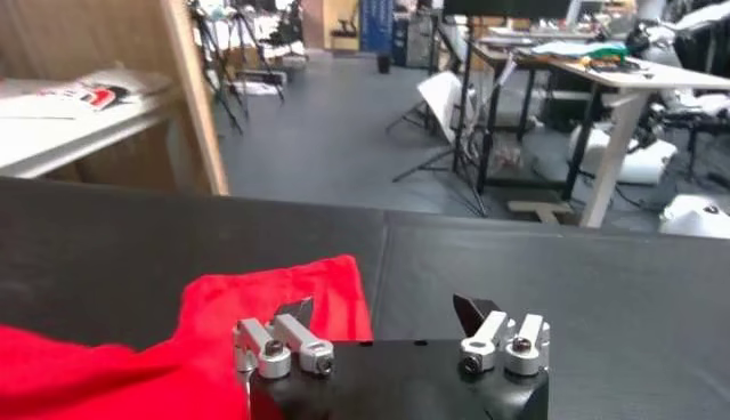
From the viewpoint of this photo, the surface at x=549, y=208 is 208 cm away.
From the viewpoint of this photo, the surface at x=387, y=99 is 422 cm away.
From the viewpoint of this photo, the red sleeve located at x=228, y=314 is 28 cm away.
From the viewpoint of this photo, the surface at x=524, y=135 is 316 cm away.
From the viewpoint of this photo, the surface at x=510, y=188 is 228 cm away.
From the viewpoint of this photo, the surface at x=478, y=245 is 37 cm away.
